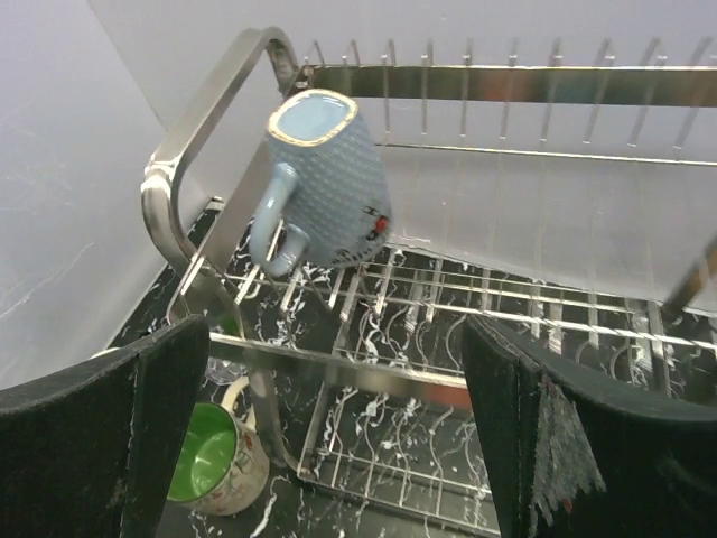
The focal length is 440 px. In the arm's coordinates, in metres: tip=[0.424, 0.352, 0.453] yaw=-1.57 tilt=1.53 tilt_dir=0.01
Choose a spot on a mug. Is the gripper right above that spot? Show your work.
Mug: pixel (327, 191)
Spot straight below the gripper: (416, 519)
Gap right in the image ~ -0.011 m
Gap up in the image ~ 0.095 m
Image right, in the arm's axes = (cos(yaw), sin(yaw)) = (cos(-1.57), sin(-1.57)) = (0.001, -1.000)
Image up, in the arm's axes = (-sin(yaw), cos(yaw)) = (1.000, 0.001)
Move = gap right * image right + gap up * image up = -0.011 * (0.001, -1.000) + 0.095 * (1.000, 0.001) = (0.095, 0.011) m
New position = tip + move = (0.424, 0.352) + (0.095, 0.011) = (0.519, 0.363) m
Length of the move = sqrt(0.095**2 + 0.011**2) = 0.096 m
Lined up (within 0.02 m)? 0.096 >= 0.02, so no
